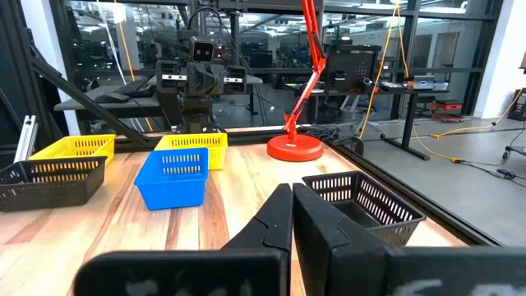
In image space, the end effector points at the black basket at (358, 196) after moving down.
Relative to the end effector, the black basket at (358, 196) falls on the right.
